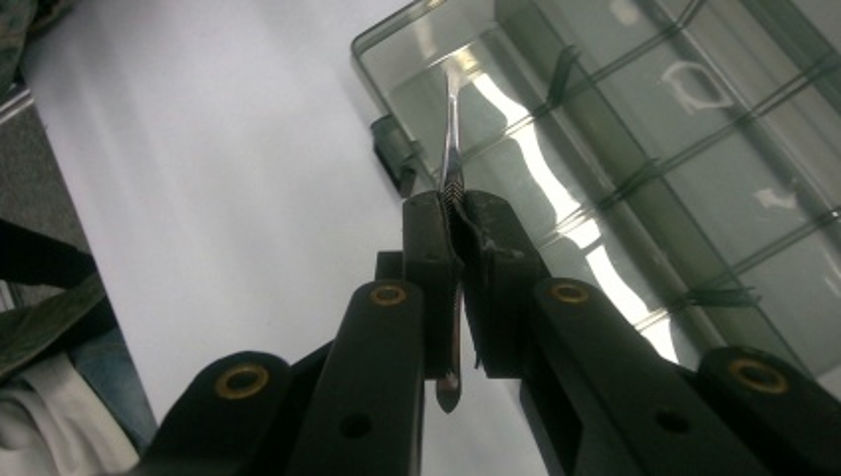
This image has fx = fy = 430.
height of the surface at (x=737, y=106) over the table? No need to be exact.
around 0 cm
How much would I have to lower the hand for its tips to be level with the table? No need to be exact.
around 7 cm
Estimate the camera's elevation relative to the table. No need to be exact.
around 19 cm
